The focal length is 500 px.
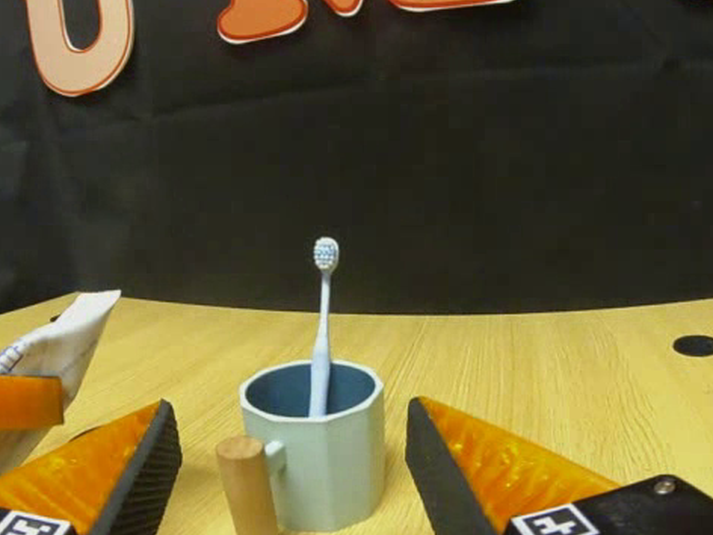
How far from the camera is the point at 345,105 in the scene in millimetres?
508

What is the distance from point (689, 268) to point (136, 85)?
75.3 centimetres

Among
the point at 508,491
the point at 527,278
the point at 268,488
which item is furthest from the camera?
the point at 527,278

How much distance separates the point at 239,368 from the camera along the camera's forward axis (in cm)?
49.8

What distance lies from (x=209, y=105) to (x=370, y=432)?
1.609 ft

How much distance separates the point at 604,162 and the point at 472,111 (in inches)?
6.09

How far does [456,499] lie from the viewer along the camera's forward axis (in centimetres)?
10.6

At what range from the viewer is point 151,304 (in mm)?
729

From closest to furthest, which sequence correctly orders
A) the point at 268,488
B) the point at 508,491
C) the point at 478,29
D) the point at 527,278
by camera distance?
1. the point at 508,491
2. the point at 268,488
3. the point at 478,29
4. the point at 527,278

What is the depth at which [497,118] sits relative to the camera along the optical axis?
46.6cm

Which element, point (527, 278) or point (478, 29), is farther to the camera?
point (527, 278)

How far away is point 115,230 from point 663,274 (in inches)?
30.27

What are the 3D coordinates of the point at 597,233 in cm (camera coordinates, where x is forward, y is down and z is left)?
(49.4, -3.3, -26.8)

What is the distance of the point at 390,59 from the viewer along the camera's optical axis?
467 millimetres

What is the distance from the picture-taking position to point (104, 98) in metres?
0.596

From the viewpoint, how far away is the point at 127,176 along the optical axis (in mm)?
646

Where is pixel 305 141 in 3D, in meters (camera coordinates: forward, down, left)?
(0.543, -0.164, 0.056)

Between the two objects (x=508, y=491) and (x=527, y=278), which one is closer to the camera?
(x=508, y=491)

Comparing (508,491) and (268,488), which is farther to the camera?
(268,488)

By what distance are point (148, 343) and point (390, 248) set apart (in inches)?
12.94

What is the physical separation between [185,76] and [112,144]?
180mm

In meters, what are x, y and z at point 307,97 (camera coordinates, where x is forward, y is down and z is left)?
(0.515, -0.215, 0.052)

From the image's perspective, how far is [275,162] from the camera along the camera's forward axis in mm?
568
